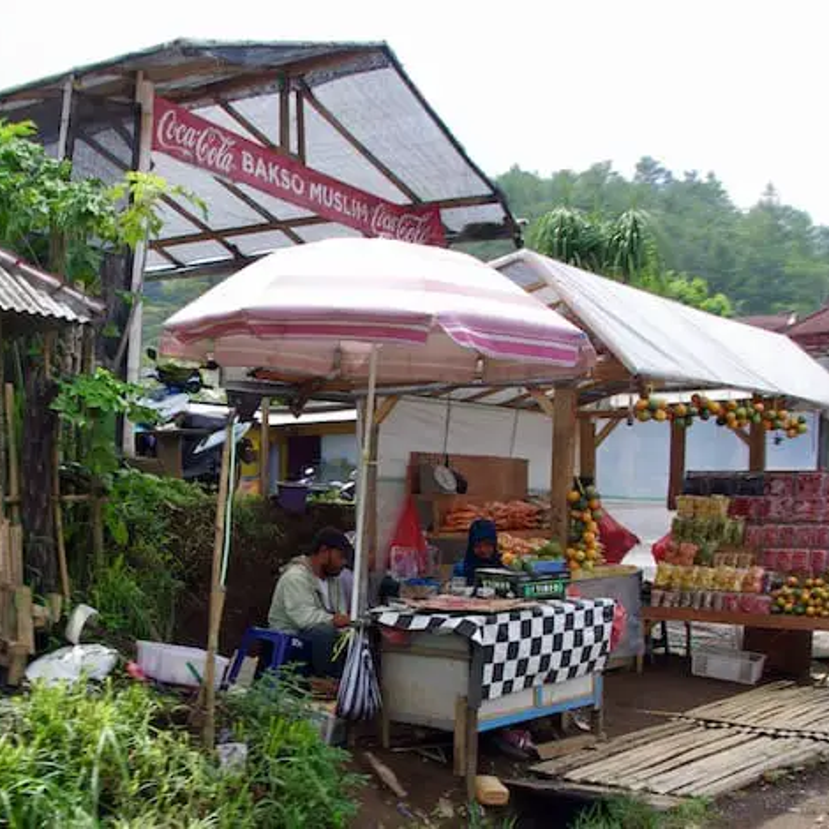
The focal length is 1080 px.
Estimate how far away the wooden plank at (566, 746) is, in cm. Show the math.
Edges: (537, 754), (598, 737)
Real size ≈ 40.3 cm
Apparent size = √((598 − 537)² + (754 − 737)²) = 63 px
Distance = focal length × real size ÷ apparent size = 1080 × 40.3 ÷ 63 = 690.9 cm
